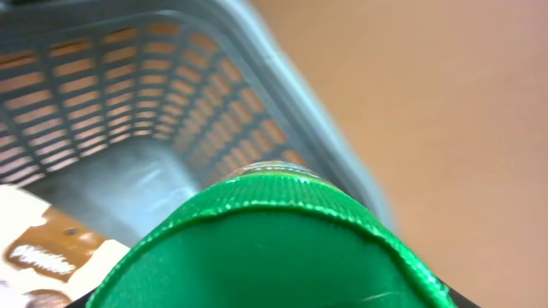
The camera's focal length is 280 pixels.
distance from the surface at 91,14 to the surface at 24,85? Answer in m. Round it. Around 0.07 m
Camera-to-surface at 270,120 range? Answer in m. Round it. Around 0.26 m
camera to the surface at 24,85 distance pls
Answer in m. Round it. Around 0.20 m
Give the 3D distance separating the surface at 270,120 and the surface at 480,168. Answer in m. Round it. Around 0.38 m
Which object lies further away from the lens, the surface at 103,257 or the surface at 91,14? The surface at 103,257
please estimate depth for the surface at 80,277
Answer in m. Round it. Around 0.30 m
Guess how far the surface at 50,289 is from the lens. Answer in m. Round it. Around 0.28 m
